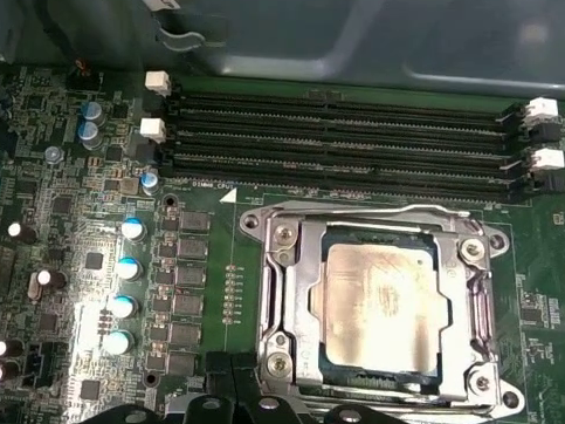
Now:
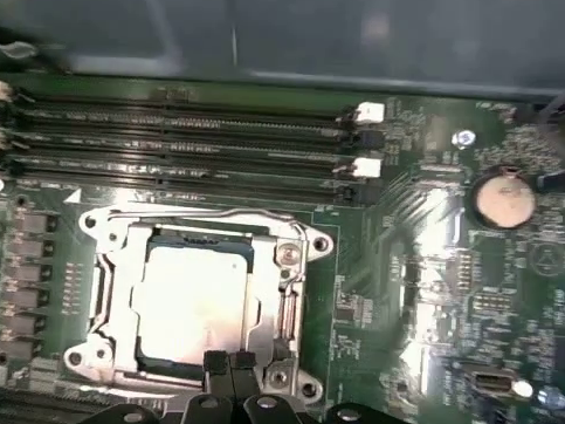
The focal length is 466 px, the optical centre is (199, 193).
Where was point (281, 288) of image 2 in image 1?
[469, 286]
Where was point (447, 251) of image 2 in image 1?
out of view
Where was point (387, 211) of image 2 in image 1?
[555, 209]
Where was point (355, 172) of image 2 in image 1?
[538, 163]
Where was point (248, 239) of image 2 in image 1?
[427, 235]
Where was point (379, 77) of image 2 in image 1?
[536, 80]
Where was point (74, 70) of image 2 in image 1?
[220, 72]
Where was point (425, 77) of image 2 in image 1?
out of view
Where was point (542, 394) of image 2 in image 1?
out of view
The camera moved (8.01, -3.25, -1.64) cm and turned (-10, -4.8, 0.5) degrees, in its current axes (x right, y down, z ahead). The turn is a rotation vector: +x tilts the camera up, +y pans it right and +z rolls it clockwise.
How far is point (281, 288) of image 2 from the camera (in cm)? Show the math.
Match in image 1: (469, 286)
Lens distortion: small
Without the rotation = (469, 286) rotated by (10, 4.8, -0.5) degrees = (518, 204)
Shift in x = 518 − 281 = 237 px
Pixels from centre = 518 − 199 = 319 px
Depth = (focal length × move right − pixels from centre × move ahead) ÷ shift = (466 × 8.01 − 319 × (-1.64)) ÷ 237 = (3732.66 − (-523.16)) ÷ 237 = 4255.82 ÷ 237 = 18.0 cm
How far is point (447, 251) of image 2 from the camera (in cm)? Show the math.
Match in image 1: out of view, so can't triangulate
Depth ≈ 17.8 cm
